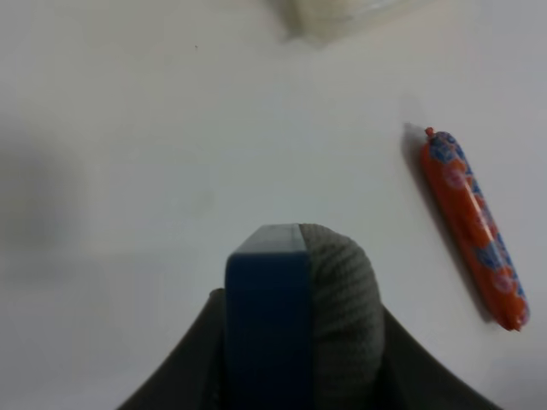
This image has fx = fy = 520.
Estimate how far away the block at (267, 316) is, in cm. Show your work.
Real size ≈ 1.4 cm
Edges: (226, 317), (312, 316)
Apparent size = sqrt((312 - 226)^2 + (317 - 316)^2) = 86 px
Depth = focal length * real size / apparent size = 520 * 1.4 / 86 = 8.5 cm
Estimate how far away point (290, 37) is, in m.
0.307
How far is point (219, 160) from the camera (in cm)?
28.1
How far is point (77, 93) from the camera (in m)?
0.241
